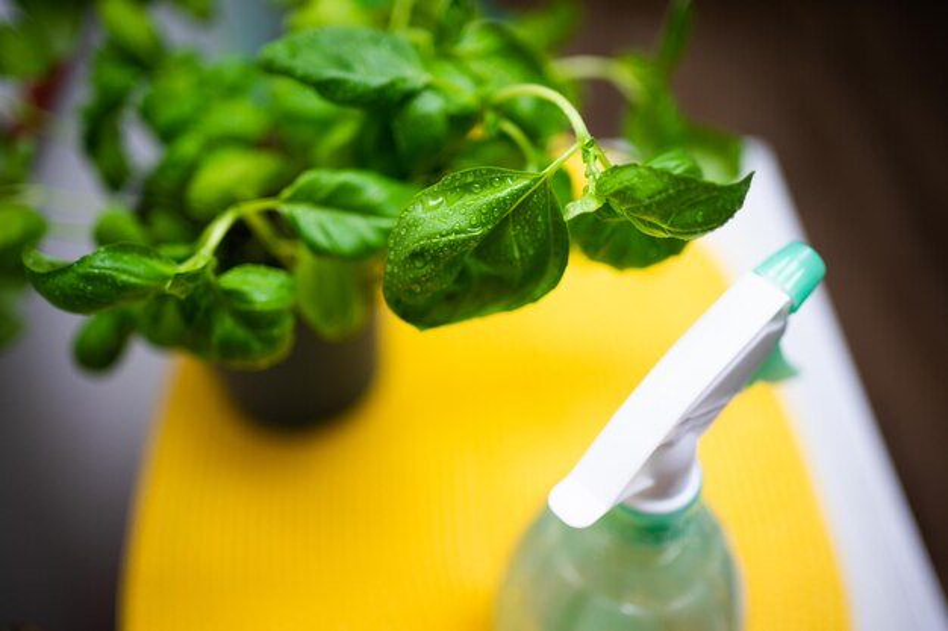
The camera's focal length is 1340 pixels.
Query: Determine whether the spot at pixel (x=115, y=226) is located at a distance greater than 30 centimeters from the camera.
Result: yes
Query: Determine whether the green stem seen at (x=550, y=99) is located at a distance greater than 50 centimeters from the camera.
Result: no
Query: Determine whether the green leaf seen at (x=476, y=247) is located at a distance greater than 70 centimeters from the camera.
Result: no
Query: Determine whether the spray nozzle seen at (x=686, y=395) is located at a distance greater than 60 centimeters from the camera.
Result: no
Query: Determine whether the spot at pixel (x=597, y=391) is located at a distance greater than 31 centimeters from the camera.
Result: yes
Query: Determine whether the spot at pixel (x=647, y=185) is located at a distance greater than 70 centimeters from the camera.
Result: no
